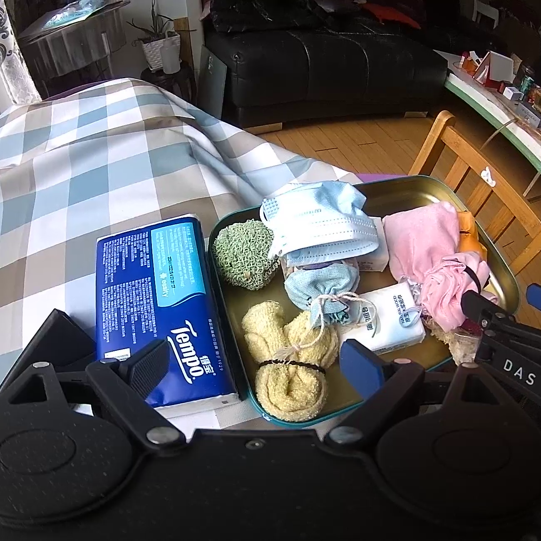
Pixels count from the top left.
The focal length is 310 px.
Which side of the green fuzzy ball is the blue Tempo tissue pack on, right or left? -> left
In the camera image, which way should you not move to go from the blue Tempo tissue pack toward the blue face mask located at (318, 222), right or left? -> left
